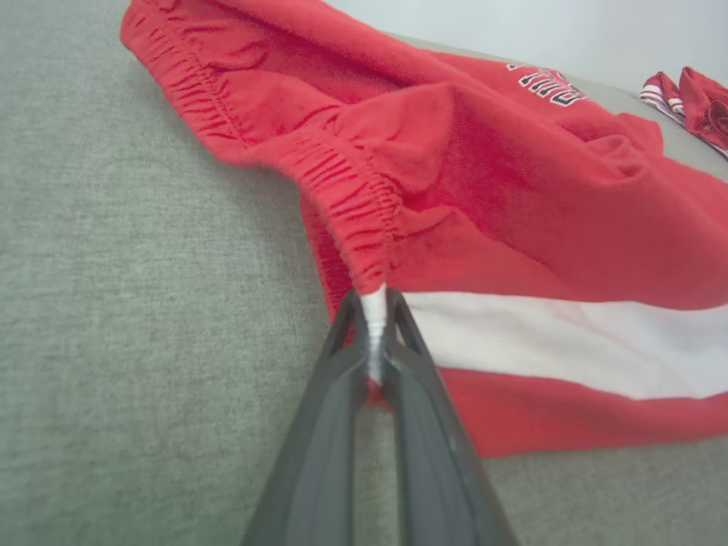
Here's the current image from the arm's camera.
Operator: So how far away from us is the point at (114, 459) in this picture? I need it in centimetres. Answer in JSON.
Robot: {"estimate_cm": 8.1}
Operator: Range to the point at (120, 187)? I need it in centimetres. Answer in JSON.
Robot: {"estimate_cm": 12.2}
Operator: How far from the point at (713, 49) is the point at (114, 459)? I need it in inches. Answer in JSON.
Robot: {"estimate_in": 42.9}
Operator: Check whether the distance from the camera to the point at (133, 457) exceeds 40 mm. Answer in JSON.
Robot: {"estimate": true}
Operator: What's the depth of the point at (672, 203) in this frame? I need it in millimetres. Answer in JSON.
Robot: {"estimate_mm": 117}
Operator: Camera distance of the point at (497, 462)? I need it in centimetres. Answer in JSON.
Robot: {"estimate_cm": 10.7}
